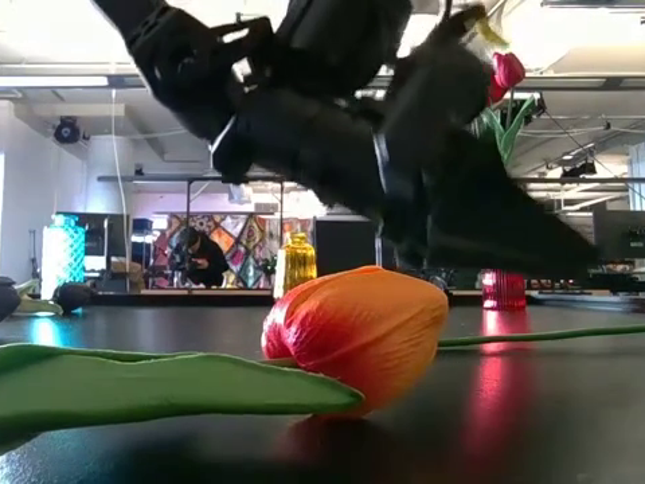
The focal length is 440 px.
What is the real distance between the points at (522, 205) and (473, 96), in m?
0.059
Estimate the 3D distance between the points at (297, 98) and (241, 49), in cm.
4.6
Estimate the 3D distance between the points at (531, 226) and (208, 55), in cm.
20.3
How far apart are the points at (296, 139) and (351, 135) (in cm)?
3.3
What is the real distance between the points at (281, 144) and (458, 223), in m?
0.113
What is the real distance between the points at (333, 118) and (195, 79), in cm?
8.9
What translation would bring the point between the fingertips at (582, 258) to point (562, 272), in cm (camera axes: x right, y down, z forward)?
-0.1, 0.8, 1.3
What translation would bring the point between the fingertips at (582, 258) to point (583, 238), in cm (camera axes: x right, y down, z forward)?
-1.0, -1.0, -1.5
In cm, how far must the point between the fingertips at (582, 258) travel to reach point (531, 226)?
3.8
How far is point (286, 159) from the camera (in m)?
0.270
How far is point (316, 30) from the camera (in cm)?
27.1
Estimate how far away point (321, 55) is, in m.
0.268
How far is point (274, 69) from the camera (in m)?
0.304
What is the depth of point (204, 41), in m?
0.272
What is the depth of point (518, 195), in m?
0.210
